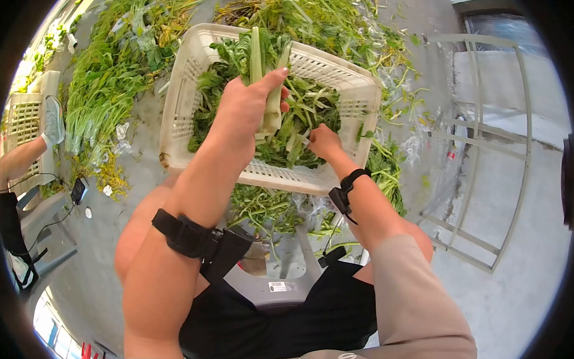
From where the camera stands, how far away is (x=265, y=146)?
1.949 ft

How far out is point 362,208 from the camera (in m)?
0.356

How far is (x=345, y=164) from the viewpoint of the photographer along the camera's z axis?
456 millimetres

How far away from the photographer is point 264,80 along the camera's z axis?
19.7 cm

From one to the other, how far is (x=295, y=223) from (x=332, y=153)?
46.3 centimetres

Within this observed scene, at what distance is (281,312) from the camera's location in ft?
1.332

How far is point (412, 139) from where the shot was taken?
0.902m

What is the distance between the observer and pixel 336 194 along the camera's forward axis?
450 millimetres

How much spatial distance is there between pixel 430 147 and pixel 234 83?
1284mm

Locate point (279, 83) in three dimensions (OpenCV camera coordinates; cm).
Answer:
(-0.9, -11.8, 21.3)

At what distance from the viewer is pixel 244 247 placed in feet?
0.625

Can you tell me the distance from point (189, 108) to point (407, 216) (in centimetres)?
131.9

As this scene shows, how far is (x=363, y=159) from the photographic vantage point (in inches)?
19.39

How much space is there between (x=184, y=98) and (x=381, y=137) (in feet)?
2.820

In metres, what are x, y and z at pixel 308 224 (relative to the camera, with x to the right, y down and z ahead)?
(0.104, 0.212, 0.883)

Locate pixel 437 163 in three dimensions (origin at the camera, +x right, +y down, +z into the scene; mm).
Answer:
(1072, -119, 1048)

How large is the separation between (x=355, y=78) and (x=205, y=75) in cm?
44.6

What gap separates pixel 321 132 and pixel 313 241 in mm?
594
